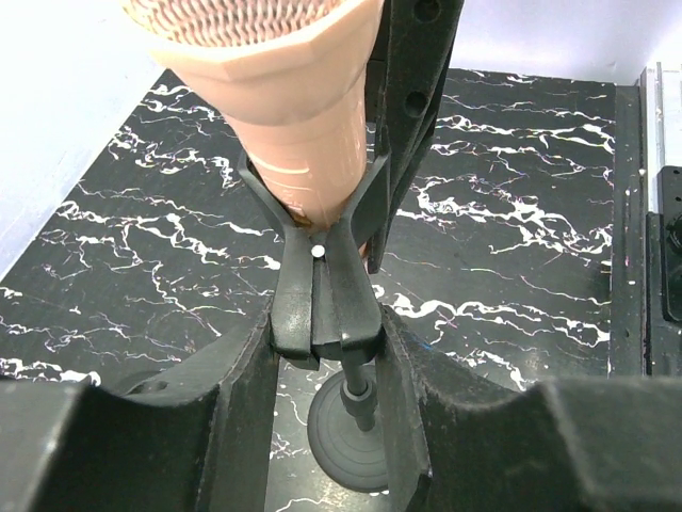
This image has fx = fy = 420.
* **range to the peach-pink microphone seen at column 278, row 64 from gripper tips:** 9.3 cm.
